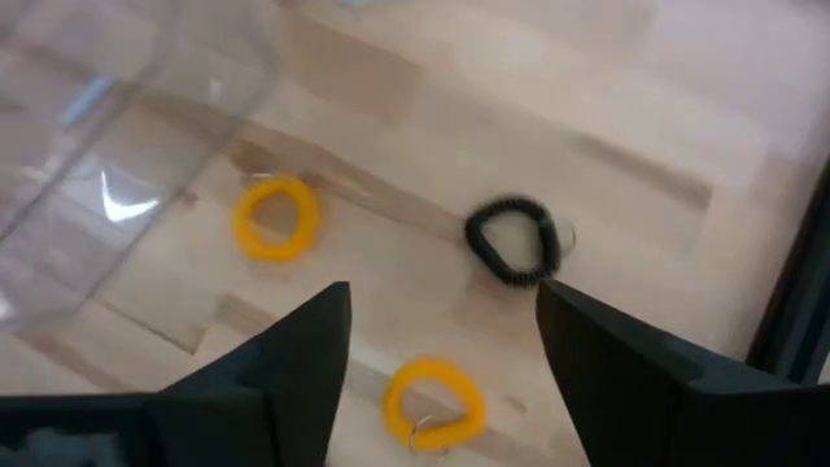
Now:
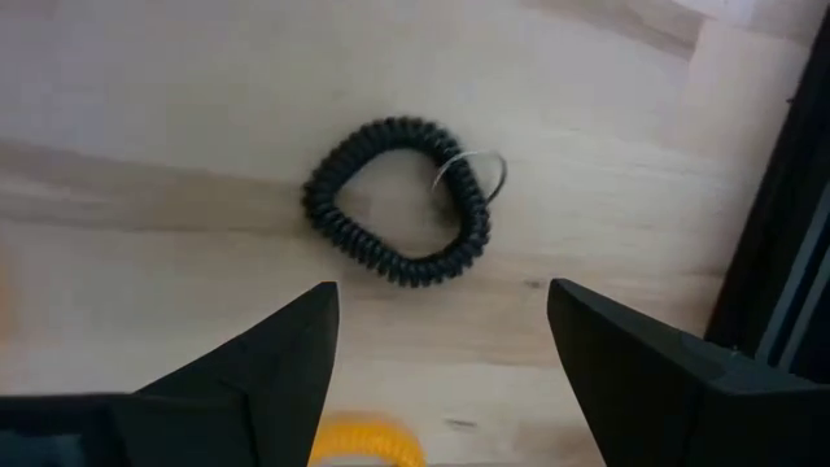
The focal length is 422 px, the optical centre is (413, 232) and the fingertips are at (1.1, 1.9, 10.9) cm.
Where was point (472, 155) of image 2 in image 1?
[557, 224]
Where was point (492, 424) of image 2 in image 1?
[538, 415]
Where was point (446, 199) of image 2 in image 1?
[539, 245]
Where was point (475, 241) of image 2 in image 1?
[549, 271]
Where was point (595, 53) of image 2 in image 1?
[639, 193]
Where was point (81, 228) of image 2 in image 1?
[363, 209]
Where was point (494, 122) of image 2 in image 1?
[573, 212]
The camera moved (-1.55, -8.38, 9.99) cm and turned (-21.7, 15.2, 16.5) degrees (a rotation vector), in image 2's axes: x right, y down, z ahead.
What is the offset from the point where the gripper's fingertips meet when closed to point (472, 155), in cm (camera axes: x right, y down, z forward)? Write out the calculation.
In image 1: (557, 224)
Lens distortion: small
Corrected for the turn = (557, 224) rotated by (21.7, -15.2, -16.5) degrees = (416, 33)
Shift in y = 33 − 155 = -122 px
Pixels from centre = 33 − 232 = -199 px
Depth = (focal length × move down − pixels from centre × move ahead) ÷ shift = (422 × (-8.38) − (-199) × 9.99) ÷ (-122) = (-3536.36 − (-1988.01)) ÷ (-122) = -1548.35 ÷ (-122) = 12.7 cm
Right of the camera = (x − centre x) × depth ÷ focal length = (472 − 413) × 12.7 ÷ 422 = 1.8 cm
Down from the camera = (y − centre y) × depth ÷ focal length = (155 − 232) × 12.7 ÷ 422 = -2.3 cm
Offset = (right, down, depth) − fingertips = (1.8, -2.3, 12.7) − (1.1, 1.9, 10.9) = (0.7, -4.2, 1.8) cm
Between the fingers? no
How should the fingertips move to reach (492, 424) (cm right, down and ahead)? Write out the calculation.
In image 1: (538, 415)
Lens distortion: small
Corrected for the turn = (538, 415) rotated by (21.7, -15.2, -16.5) degrees = (438, 220)
Shift in y = 220 − 424 = -204 px
Pixels from centre = 220 − 232 = -12 px
Depth = (focal length × move down − pixels from centre × move ahead) ÷ shift = (422 × (-8.38) − (-12) × 9.99) ÷ (-204) = (-3536.36 − (-119.88)) ÷ (-204) = -3416.48 ÷ (-204) = 16.7 cm
Right of the camera = (x − centre x) × depth ÷ focal length = (492 − 413) × 16.7 ÷ 422 = 3.1 cm
Down from the camera = (y − centre y) × depth ÷ focal length = (424 − 232) × 16.7 ÷ 422 = 7.6 cm
Offset = (right, down, depth) − fingertips = (3.1, 7.6, 16.7) − (1.1, 1.9, 10.9) = (2.0, 5.7, 5.8) cm
Between the fingers? no
